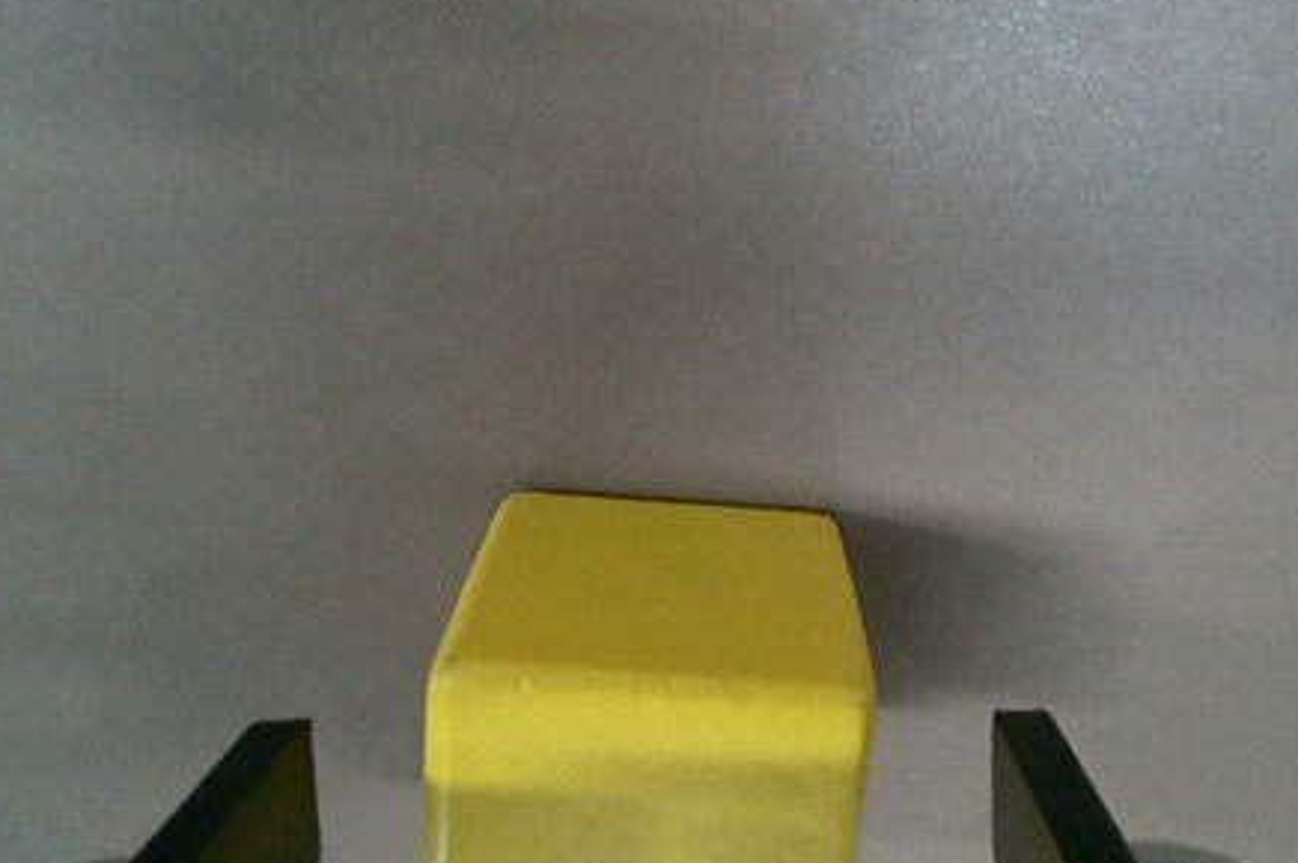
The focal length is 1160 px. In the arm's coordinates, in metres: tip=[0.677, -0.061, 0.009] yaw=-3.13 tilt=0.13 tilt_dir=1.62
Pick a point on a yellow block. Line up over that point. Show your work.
Yellow block: pixel (647, 790)
Going straight down, the gripper lands at: (655, 736)
Offset right in the picture ≈ 0.001 m
Offset up in the picture ≈ 0.016 m (measured parallel to the ground, though from here the point appears below the landing spot)
Picture right, in the arm's axes = (cos(yaw), sin(yaw)) = (cos(-3.13), sin(-3.13)) = (-1.000, -0.012)
Picture up, in the arm's axes = (-sin(yaw), cos(yaw)) = (0.012, -1.000)
Move = offset right · picture right + offset up · picture up = 0.001 · (-1.000, -0.012) + 0.016 · (0.012, -1.000) = (-0.001, -0.016) m
Goal = tip + move = (0.677, -0.061) + (-0.001, -0.016) = (0.676, -0.077) m
Length of the move = √((-0.001)² + (-0.016)²) = 0.016 m
Lined up to begin with (within 0.02 m)? 0.016 < 0.02, so yes
